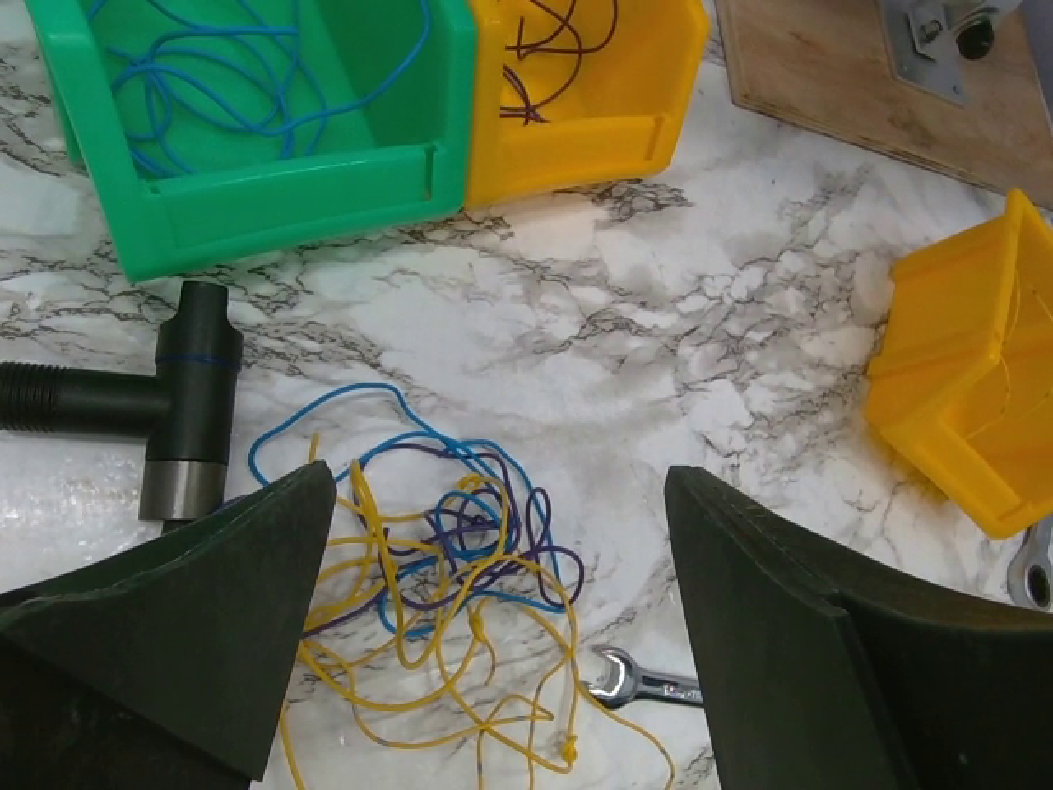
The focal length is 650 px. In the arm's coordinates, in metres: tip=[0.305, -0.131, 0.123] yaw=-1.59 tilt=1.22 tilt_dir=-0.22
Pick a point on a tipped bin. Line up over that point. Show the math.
Tipped bin: pixel (971, 377)
Going straight down, the gripper lands at: (378, 525)
Error right in the picture ~ 0.297 m
Error up in the picture ~ 0.088 m
Picture right, in the arm's axes = (cos(yaw), sin(yaw)) = (cos(-1.59), sin(-1.59)) = (-0.019, -1.000)
Picture up, in the arm's axes = (-sin(yaw), cos(yaw)) = (1.000, -0.019)
Move = error right * picture right + error up * picture up = 0.297 * (-0.019, -1.000) + 0.088 * (1.000, -0.019) = (0.082, -0.299) m
Goal = tip + move = (0.305, -0.131) + (0.082, -0.299) = (0.387, -0.430) m
Distance to move = sqrt(0.082**2 + (-0.299)**2) = 0.310 m
Lined up already (within 0.02 m)? 0.310 >= 0.02, so no
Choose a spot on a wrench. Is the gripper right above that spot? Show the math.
Wrench: pixel (647, 680)
Going straight down, the gripper lands at: (378, 525)
Error right in the picture ~ 0.125 m
Error up in the picture ~ -0.060 m
Picture right, in the arm's axes = (cos(yaw), sin(yaw)) = (cos(-1.59), sin(-1.59)) = (-0.019, -1.000)
Picture up, in the arm's axes = (-sin(yaw), cos(yaw)) = (1.000, -0.019)
Move = error right * picture right + error up * picture up = 0.125 * (-0.019, -1.000) + (-0.060) * (1.000, -0.019) = (-0.062, -0.124) m
Goal = tip + move = (0.305, -0.131) + (-0.062, -0.124) = (0.243, -0.255) m
Distance to move = sqrt((-0.062)**2 + (-0.124)**2) = 0.139 m
Lined up (within 0.02 m)? 0.139 >= 0.02, so no
